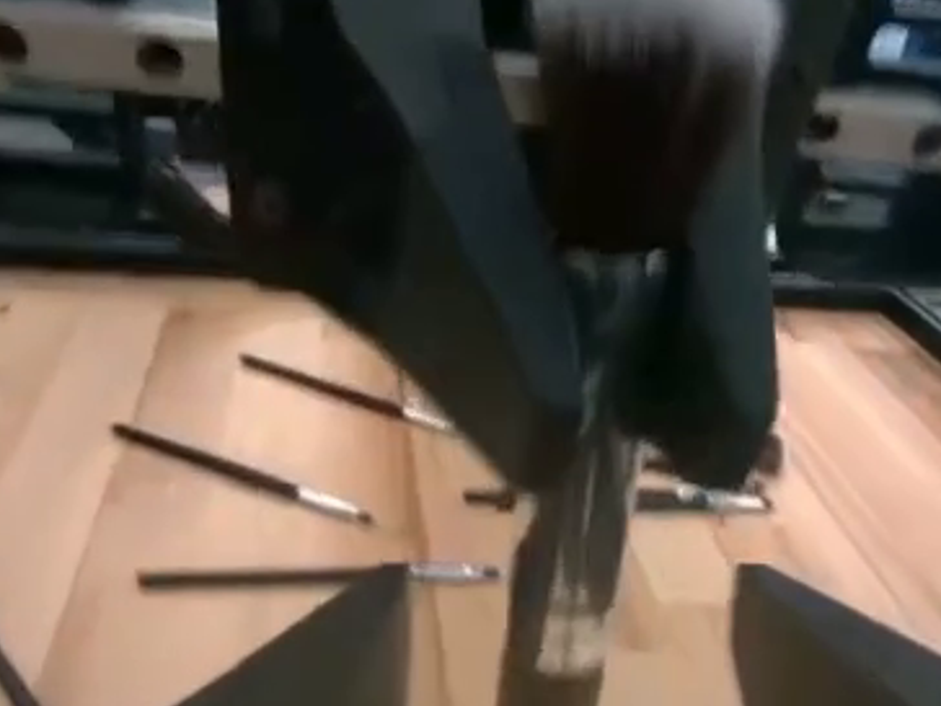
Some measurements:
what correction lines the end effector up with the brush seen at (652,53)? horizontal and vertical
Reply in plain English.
Lining up the fingers on the brush seen at (652,53) means moving them 0.2 cm to the right and 6.3 cm up.
